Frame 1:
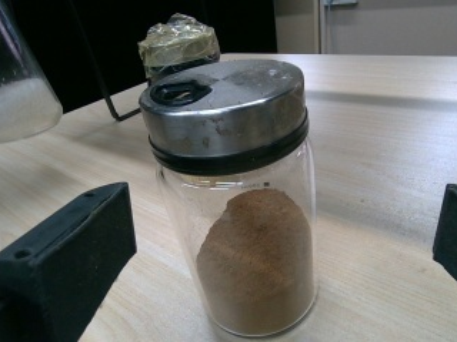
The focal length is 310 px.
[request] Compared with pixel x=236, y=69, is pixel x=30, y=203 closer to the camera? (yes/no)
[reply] No
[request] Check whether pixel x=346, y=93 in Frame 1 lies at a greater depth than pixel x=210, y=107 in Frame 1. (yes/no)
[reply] Yes
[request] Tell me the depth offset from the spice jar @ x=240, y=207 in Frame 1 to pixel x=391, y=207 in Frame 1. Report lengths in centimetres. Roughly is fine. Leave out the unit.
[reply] 9
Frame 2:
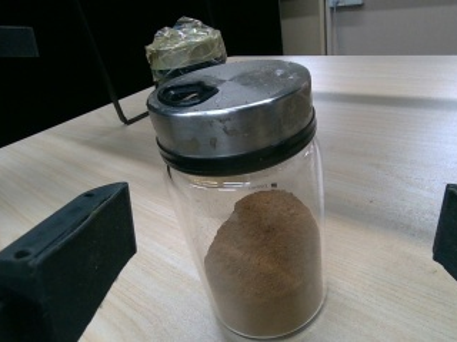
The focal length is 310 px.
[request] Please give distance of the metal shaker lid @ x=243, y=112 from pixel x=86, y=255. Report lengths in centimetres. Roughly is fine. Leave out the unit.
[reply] 5
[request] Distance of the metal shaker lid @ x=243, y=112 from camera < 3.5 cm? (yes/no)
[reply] No
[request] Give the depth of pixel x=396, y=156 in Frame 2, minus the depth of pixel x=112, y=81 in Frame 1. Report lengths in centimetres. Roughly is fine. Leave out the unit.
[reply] -81
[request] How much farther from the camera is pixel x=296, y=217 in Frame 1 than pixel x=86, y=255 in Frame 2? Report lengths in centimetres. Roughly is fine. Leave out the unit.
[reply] 4
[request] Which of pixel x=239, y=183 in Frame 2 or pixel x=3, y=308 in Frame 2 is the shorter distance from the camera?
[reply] pixel x=3, y=308 in Frame 2
